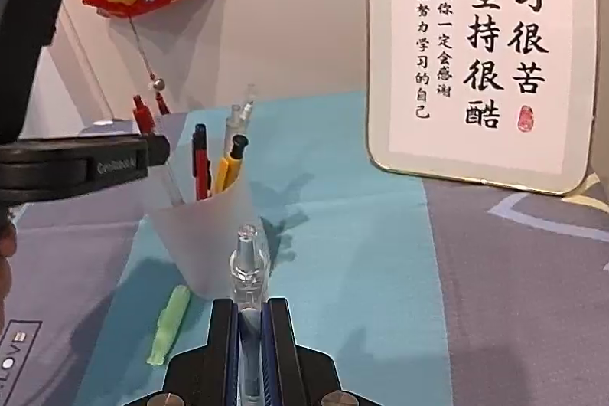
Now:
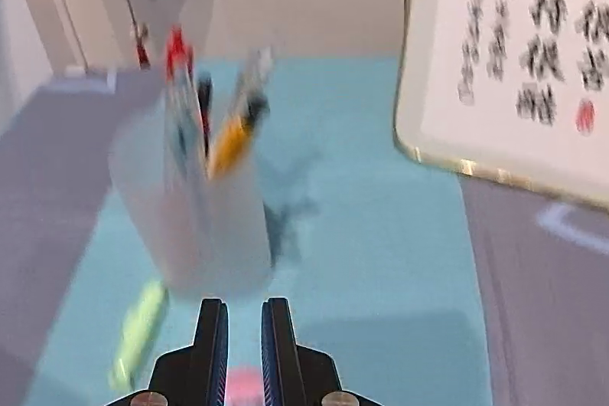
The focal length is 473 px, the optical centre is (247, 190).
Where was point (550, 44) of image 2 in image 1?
[488, 62]
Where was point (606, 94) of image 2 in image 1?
[542, 97]
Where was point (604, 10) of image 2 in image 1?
[532, 26]
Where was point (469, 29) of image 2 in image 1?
[419, 59]
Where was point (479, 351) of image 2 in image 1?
[437, 317]
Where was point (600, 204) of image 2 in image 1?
[549, 190]
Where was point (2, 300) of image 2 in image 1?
[58, 310]
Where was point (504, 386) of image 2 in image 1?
[459, 343]
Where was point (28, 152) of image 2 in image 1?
hidden
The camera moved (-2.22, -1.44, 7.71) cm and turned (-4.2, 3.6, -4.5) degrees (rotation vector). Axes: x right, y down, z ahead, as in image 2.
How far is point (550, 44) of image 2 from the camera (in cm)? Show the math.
Match in image 1: (488, 62)
Lens distortion: too large to triangulate
Depth by eye ≈ 25.0 cm
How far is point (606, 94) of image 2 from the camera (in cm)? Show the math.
Match in image 1: (542, 97)
Lens distortion: too large to triangulate
Depth by eye ≈ 23.8 cm
